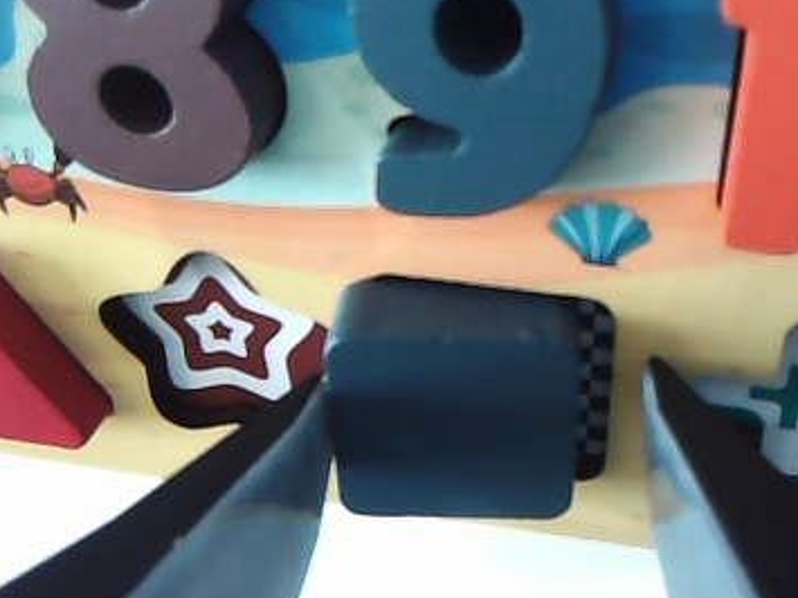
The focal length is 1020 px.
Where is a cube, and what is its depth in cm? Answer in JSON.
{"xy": [461, 399], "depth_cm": 12.2}
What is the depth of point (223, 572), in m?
0.085
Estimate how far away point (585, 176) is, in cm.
12.2
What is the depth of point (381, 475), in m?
0.126
